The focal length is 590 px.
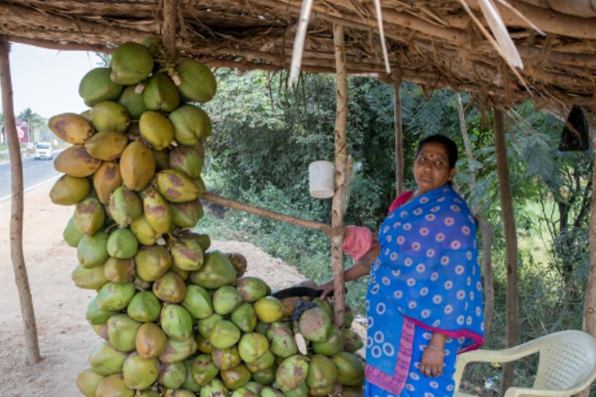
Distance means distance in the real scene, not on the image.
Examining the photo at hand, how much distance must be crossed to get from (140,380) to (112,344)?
209 mm

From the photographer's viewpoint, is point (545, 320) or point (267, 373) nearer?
point (267, 373)

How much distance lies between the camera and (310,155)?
10.9 meters

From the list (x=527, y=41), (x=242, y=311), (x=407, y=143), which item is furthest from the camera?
(x=407, y=143)

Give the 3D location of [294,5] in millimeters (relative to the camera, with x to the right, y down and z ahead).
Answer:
(-16, -819, 2574)

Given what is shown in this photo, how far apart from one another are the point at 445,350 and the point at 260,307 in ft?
2.81

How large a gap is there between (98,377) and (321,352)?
1029mm

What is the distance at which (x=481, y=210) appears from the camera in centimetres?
617

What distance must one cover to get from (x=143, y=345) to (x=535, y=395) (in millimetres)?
1739

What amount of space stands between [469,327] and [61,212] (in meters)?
13.9

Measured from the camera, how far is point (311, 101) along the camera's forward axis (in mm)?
10463

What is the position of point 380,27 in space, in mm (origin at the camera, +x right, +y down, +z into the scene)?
(143, -294, 1038)

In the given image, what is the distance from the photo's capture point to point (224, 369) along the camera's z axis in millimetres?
2588

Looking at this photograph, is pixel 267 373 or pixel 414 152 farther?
pixel 414 152

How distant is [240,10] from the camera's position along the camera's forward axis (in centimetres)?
308

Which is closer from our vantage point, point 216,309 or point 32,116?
point 216,309

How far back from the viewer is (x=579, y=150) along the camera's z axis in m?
3.00

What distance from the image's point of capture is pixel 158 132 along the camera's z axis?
8.30 feet

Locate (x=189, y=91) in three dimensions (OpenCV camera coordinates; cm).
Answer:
(-49, -48, 271)

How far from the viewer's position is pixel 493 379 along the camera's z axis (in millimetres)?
4781

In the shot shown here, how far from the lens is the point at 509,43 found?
116 centimetres

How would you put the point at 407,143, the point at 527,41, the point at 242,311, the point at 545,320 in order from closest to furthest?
the point at 527,41 → the point at 242,311 → the point at 545,320 → the point at 407,143

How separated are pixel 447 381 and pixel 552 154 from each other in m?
3.52
